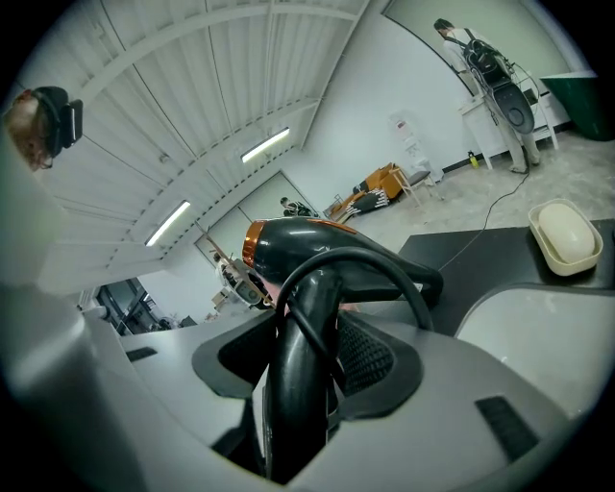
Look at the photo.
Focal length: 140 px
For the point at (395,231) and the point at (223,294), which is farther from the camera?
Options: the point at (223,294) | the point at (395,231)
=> the point at (223,294)
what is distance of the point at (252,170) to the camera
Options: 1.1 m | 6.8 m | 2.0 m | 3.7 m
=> 3.7 m
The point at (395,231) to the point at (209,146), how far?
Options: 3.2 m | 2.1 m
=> 3.2 m
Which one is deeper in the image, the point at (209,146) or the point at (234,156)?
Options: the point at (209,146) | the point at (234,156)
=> the point at (234,156)
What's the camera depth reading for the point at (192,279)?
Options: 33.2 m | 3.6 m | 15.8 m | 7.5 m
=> 3.6 m
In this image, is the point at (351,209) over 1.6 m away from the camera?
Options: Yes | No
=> Yes
